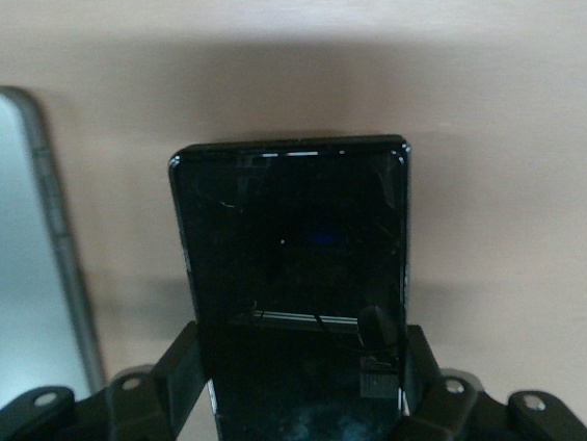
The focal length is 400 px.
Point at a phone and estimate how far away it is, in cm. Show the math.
Pixel: (294, 227)
Edge pixels: (191, 288), (405, 288)
Apparent size = 405 - 191 = 214 px
True size ≈ 6.8 cm
Depth = focal length × true size / apparent size = 400 × 6.8 / 214 = 12.7 cm
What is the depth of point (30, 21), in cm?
12.6
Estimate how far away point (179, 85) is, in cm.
13.2
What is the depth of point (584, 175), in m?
0.139
